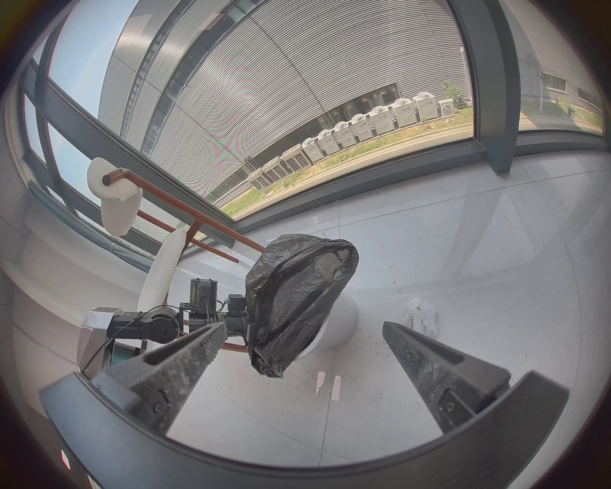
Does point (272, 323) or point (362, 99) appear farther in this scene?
point (362, 99)

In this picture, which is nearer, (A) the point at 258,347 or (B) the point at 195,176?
(A) the point at 258,347

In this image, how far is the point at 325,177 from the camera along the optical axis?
0.72m

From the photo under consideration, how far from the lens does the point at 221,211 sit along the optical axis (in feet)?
3.46

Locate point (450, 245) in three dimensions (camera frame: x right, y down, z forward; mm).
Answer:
(420, 2, 379)

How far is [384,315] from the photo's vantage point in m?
0.41

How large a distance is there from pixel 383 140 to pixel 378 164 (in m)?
0.10

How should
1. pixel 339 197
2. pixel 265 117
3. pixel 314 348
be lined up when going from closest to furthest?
1. pixel 314 348
2. pixel 265 117
3. pixel 339 197

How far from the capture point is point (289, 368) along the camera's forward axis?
49.2cm

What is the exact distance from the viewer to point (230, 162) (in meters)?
0.71

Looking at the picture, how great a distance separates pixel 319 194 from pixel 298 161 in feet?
0.58

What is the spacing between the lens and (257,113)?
1.639ft

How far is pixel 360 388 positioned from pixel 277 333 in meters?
0.31

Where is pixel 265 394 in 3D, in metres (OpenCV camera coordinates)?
(-0.146, 0.564, 0.482)

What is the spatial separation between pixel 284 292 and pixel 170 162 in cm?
96.8

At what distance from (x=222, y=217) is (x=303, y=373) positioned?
40.31 inches

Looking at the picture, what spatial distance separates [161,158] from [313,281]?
40.63 inches

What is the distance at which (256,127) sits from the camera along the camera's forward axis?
0.55 metres

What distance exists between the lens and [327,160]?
66.1 cm

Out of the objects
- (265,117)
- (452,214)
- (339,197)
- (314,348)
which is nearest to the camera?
(314,348)

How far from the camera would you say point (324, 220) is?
712mm

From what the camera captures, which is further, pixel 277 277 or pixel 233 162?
pixel 233 162

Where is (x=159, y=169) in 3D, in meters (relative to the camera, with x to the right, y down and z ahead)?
(-0.824, -0.427, 0.697)
